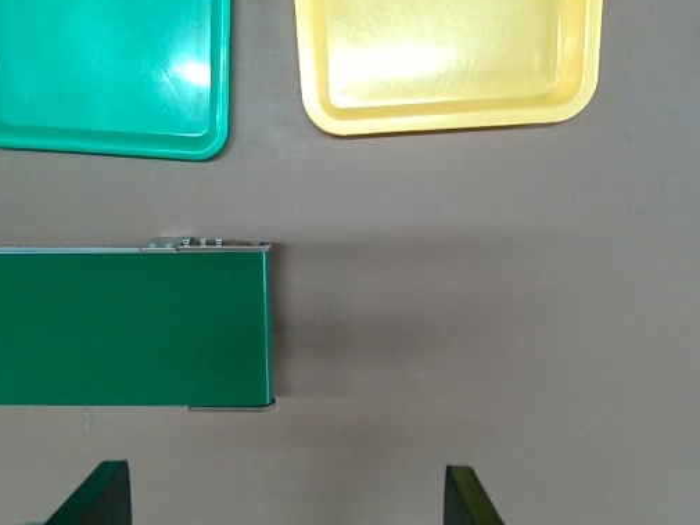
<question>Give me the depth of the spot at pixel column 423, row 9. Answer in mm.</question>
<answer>approximately 495 millimetres</answer>
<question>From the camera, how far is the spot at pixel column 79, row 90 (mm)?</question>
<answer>approximately 500 millimetres</answer>
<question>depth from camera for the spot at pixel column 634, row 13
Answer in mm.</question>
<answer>approximately 503 millimetres</answer>
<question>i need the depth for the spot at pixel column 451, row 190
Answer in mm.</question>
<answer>approximately 532 millimetres</answer>
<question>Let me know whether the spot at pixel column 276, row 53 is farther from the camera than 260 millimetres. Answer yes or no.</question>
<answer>yes</answer>
